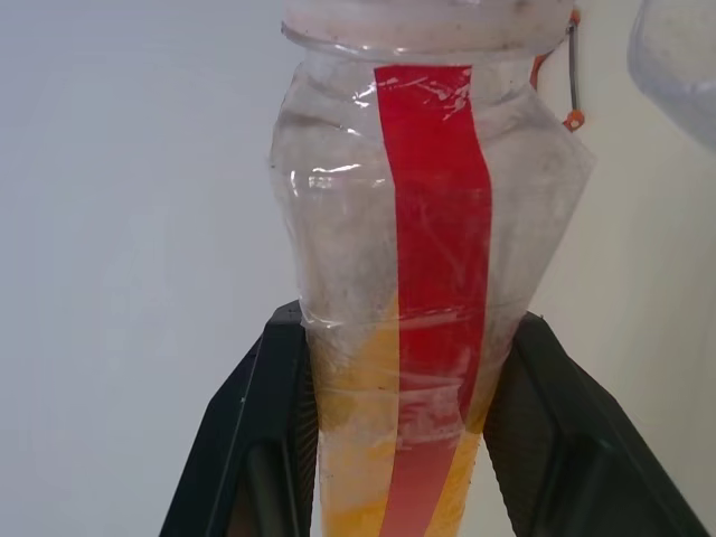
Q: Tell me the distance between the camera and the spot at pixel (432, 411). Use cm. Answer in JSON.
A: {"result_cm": 7.4}
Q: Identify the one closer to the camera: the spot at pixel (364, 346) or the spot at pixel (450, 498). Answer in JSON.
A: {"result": "spot at pixel (364, 346)"}
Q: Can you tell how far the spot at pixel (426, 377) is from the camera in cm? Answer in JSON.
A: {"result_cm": 7.0}
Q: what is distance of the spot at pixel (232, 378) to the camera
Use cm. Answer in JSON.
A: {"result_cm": 6.6}
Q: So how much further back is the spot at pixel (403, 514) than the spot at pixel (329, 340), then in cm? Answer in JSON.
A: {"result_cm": 2.0}
